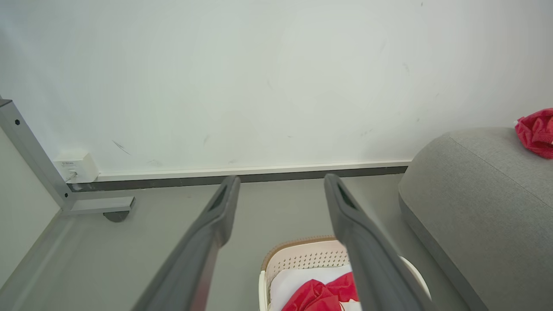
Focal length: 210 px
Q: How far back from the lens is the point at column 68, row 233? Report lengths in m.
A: 0.604 meters
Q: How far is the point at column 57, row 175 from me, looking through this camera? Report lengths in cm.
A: 54.5 centimeters
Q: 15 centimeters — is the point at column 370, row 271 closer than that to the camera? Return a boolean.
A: true
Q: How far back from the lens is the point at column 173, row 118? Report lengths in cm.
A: 64.4 centimeters
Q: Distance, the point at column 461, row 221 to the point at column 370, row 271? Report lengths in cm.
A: 56.4 centimeters
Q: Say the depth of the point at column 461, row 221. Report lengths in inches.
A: 18.1 inches
